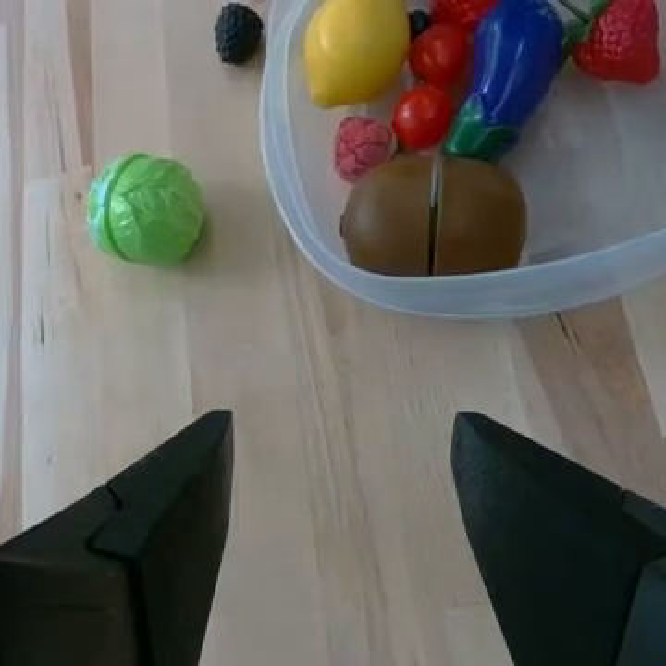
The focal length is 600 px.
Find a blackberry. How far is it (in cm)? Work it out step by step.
Position in the image: (237, 30)
Edge pixels: (215, 32), (263, 32)
Apparent size = 263 - 215 = 48 px
Physical size ~ 2.4 cm
Depth = focal length * physical size / apparent size = 600 * 2.4 / 48 = 30.0 cm
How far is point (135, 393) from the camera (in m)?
0.269
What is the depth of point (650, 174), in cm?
23.7
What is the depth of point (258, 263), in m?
0.271
